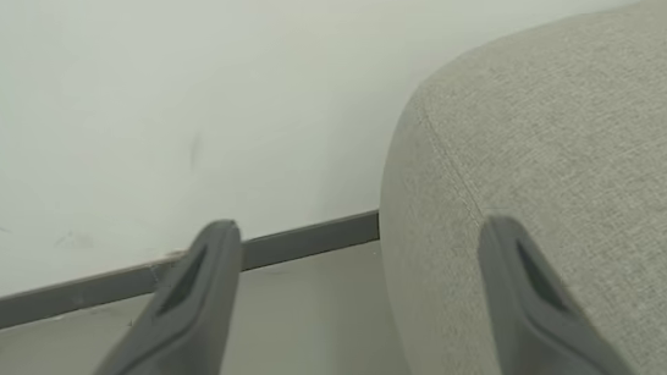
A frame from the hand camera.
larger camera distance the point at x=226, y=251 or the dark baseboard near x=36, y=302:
the dark baseboard near x=36, y=302
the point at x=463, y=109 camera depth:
14.0 in
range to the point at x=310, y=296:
28.8 in
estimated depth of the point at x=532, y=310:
3.5 in
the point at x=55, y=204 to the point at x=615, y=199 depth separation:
18.1 in
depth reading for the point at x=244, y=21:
24.4 in
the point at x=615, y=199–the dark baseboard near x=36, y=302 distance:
29.3 in
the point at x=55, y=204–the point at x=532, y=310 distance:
28.1 in
